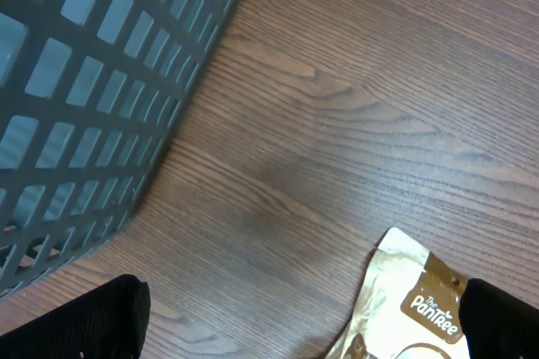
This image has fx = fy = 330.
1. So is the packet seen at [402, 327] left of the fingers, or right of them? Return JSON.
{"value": "right"}
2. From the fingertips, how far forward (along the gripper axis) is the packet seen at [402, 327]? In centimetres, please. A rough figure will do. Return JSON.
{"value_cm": 14}
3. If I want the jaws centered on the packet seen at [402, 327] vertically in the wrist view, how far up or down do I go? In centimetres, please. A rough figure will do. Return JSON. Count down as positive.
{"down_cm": 18}
